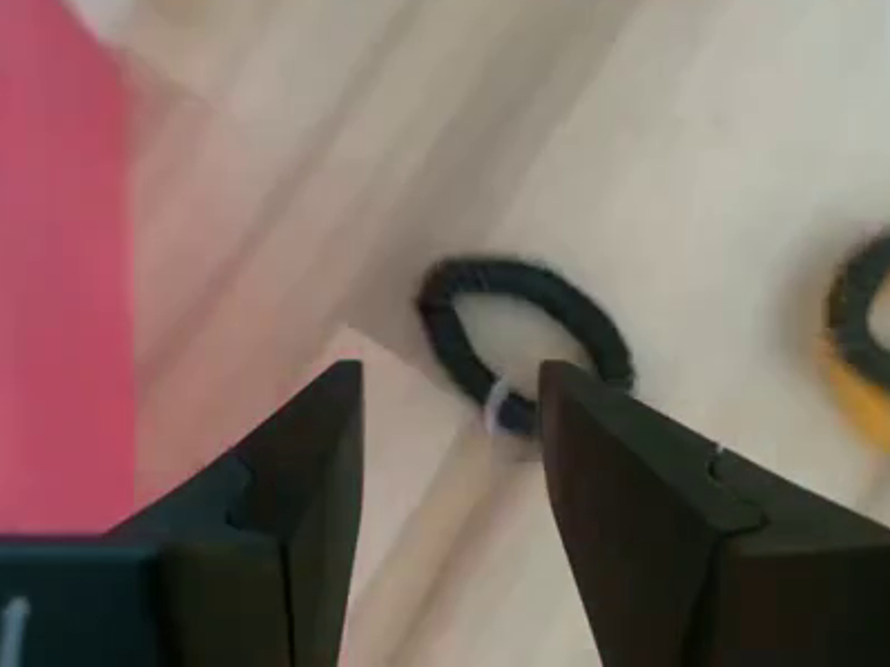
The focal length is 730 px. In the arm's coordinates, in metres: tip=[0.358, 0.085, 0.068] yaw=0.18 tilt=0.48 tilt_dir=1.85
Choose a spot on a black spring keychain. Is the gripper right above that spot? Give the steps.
Black spring keychain: pixel (518, 335)
Going straight down, the gripper lands at: (446, 383)
Offset right in the image: about 0.020 m
Offset up in the image: about 0.013 m
Image right, in the arm's axes = (cos(yaw), sin(yaw)) = (cos(0.18), sin(0.18)) = (0.984, 0.179)
Image up, in the arm's axes = (-sin(yaw), cos(yaw)) = (-0.179, 0.984)
Move = offset right * image right + offset up * image up = 0.020 * (0.984, 0.179) + 0.013 * (-0.179, 0.984) = (0.017, 0.016) m
Target = tip + move = (0.358, 0.085) + (0.017, 0.016) = (0.375, 0.101) m
Length of the move = sqrt(0.017^2 + 0.016^2) = 0.023 m
Lined up (within 0.02 m)? 0.023 >= 0.02, so no
